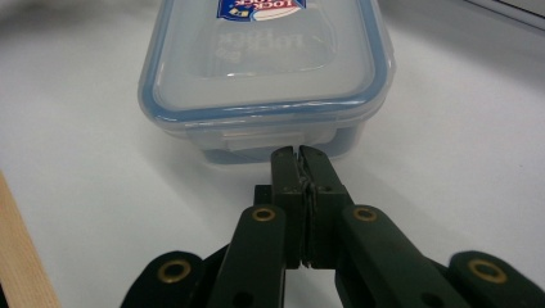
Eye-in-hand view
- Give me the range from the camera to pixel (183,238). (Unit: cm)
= 13
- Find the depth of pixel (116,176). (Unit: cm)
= 15
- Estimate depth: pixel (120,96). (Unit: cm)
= 17
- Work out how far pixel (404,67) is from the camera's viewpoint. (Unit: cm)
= 16
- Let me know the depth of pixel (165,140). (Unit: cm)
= 16
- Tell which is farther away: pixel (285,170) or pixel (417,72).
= pixel (417,72)
